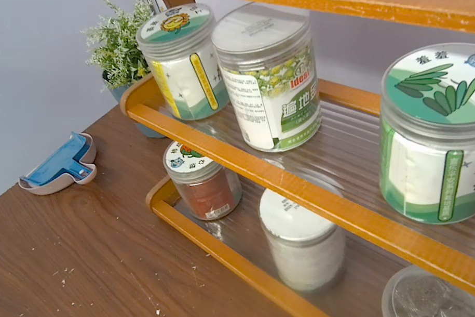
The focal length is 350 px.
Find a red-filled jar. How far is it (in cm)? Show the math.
Position in the image: (208, 186)
Edge pixels: (164, 164), (235, 206)
Span in pixels = √((235 − 164)² + (206 − 164)²) = 82 px
Physical span ≈ 11.4 cm
Distance from the camera = focal length × physical span ÷ span in pixels = 350 × 11.4 ÷ 82 = 48.7 cm
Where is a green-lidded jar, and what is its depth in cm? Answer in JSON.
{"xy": [458, 88], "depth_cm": 21.1}
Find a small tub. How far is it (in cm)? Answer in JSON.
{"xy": [433, 316], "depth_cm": 29.6}
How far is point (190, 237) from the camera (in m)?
0.477
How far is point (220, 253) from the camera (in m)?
0.448
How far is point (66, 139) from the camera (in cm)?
74.4
